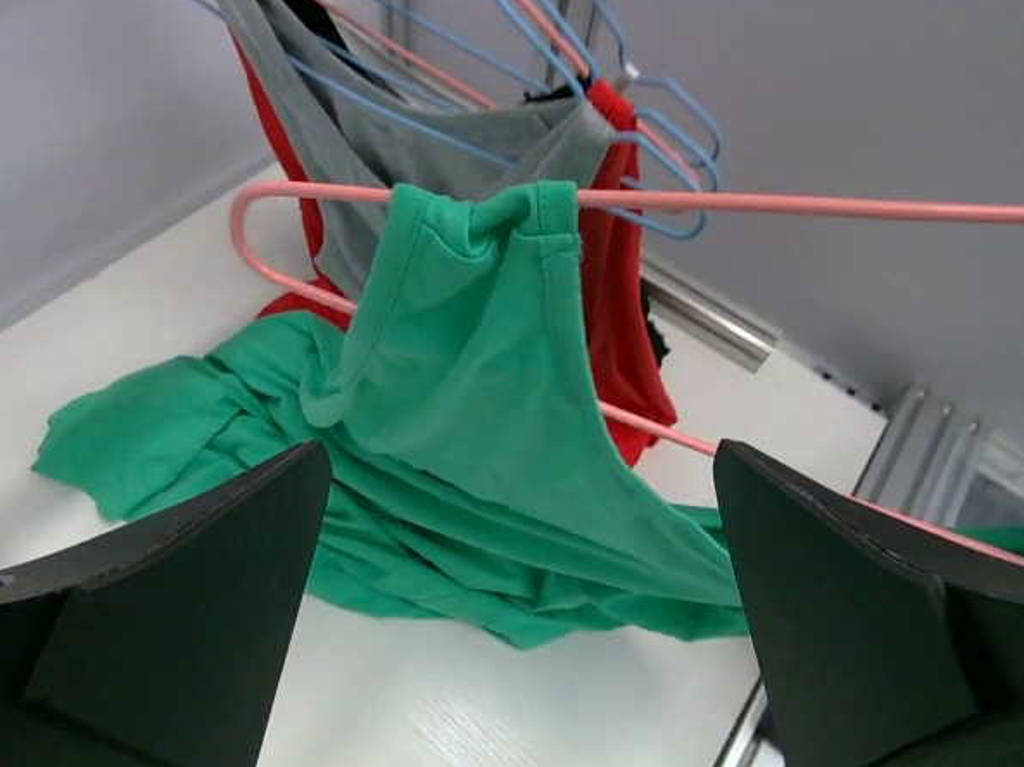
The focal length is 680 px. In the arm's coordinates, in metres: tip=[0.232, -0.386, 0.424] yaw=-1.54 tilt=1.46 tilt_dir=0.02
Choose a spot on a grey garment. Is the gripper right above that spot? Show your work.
Grey garment: at (344, 142)
Spot straight below the gripper: (466, 705)
Error right in the image ≈ -0.104 m
Error up in the image ≈ 0.305 m
Image right, in the arm's axes = (cos(yaw), sin(yaw)) = (cos(-1.54), sin(-1.54)) = (0.031, -1.000)
Image up, in the arm's axes = (-sin(yaw), cos(yaw)) = (1.000, 0.031)
Move = error right · image right + error up · image up = -0.104 · (0.031, -1.000) + 0.305 · (1.000, 0.031) = (0.302, 0.113) m
Goal = tip + move = (0.232, -0.386) + (0.302, 0.113) = (0.534, -0.273) m
Distance to move = √(0.302² + 0.113²) = 0.322 m
Lined up (within 0.02 m)? 0.322 ≥ 0.02, so no
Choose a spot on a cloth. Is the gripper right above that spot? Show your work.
Cloth: at (437, 380)
Spot straight below the gripper: (466, 705)
Error right in the image ≈ -0.024 m
Error up in the image ≈ 0.070 m
Image right, in the arm's axes = (cos(yaw), sin(yaw)) = (cos(-1.54), sin(-1.54)) = (0.031, -1.000)
Image up, in the arm's axes = (-sin(yaw), cos(yaw)) = (1.000, 0.031)
Move = error right · image right + error up · image up = -0.024 · (0.031, -1.000) + 0.070 · (1.000, 0.031) = (0.069, 0.026) m
Goal = tip + move = (0.232, -0.386) + (0.069, 0.026) = (0.301, -0.360) m
Distance to move = √(0.069² + 0.026²) = 0.074 m
Lined up (within 0.02 m)? 0.074 ≥ 0.02, so no
